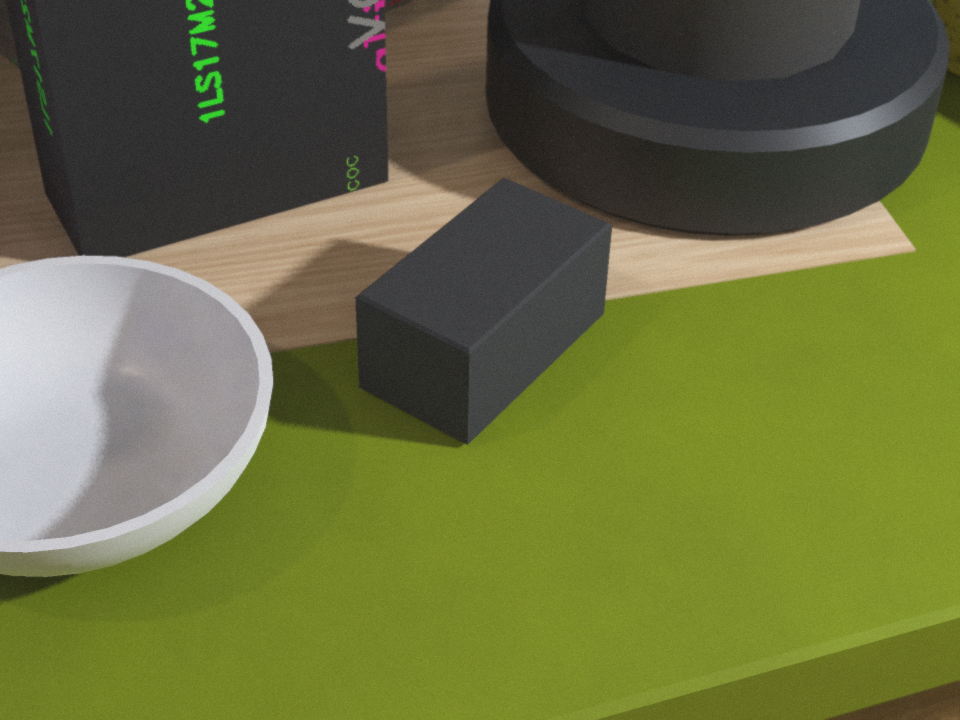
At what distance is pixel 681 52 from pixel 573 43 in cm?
3.3

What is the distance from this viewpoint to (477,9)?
53.3 cm

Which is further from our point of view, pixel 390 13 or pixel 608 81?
pixel 390 13

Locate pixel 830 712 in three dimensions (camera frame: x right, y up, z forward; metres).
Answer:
(0.079, -0.079, 0.357)

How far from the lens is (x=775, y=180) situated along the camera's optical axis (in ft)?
1.40

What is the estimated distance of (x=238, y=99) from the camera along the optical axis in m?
0.42

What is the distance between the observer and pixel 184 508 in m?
0.33

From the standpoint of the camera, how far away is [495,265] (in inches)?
15.07

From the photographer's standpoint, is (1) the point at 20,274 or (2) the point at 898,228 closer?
(1) the point at 20,274

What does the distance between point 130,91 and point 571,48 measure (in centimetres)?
12.6

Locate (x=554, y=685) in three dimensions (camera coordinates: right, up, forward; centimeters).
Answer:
(1.5, -6.8, 33.0)

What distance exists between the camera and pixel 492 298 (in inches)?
14.71

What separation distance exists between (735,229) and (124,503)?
183 mm

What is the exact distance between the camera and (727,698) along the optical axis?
1.110 ft

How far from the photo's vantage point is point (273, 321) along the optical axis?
1.354ft

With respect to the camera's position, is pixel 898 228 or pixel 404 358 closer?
pixel 404 358

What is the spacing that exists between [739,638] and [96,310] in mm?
173
